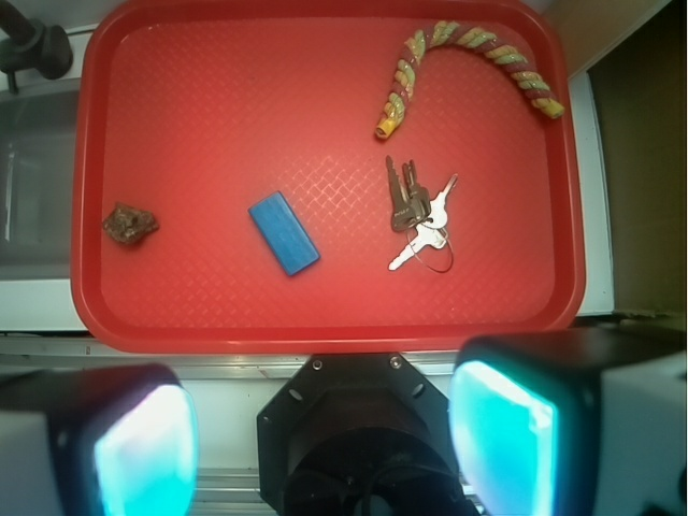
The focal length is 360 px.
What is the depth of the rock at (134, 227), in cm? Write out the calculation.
Actual size ≈ 3.5 cm
Endpoints: (105, 218), (151, 232)
Apparent size = √((151 - 105)² + (232 - 218)²) = 48 px
Depth = focal length × actual size / apparent size = 360 × 3.5 / 48 = 26.2 cm
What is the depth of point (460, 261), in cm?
28.7
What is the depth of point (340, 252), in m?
0.29
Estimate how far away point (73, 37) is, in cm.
29.9
